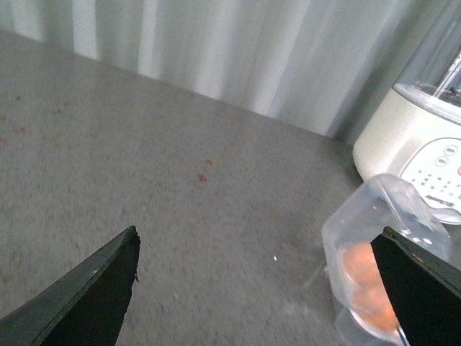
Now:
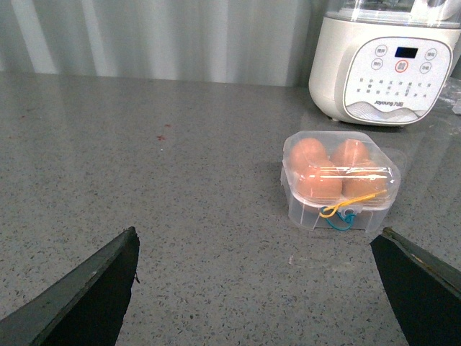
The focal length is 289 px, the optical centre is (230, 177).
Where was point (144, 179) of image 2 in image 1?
[179, 234]
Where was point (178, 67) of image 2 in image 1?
[223, 87]
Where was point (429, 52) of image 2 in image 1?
out of view
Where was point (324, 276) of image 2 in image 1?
out of view
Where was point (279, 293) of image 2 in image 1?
out of view
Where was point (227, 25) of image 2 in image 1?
[286, 61]
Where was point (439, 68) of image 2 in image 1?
out of view
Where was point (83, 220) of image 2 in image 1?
hidden
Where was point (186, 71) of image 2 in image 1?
[230, 93]
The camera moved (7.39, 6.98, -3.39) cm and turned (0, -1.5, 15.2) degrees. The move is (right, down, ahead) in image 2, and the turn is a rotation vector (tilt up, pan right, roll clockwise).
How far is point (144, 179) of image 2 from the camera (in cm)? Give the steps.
Same point in image 1: (179, 234)
Lens distortion: small
With the camera's turn undone = (179, 234) rotated by (0, 1.5, -15.2) degrees = (203, 244)
Shift in y = 244 - 179 = 65 px
Pixels from centre = 244 - 177 = 67 px
Depth = (focal length · move down - pixels from centre · move ahead) / shift = (289 · 6.98 - 67 · (-3.39)) / 65 = (2017.22 - (-227.13)) / 65 = 2244.35 / 65 = 34.5 cm
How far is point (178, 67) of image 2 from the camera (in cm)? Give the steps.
Same point in image 1: (223, 87)
Lens distortion: small
With the camera's turn undone = (223, 87) rotated by (0, 1.5, -15.2) degrees = (207, 91)
Shift in x = 207 - 178 = 29 px
Pixels from centre = 207 - 230 = -23 px
Depth = (focal length · move right - pixels from centre · move ahead) / shift = (289 · 7.39 - (-23) · (-3.39)) / 29 = (2135.71 - 77.97) / 29 = 2057.74 / 29 = 71.0 cm
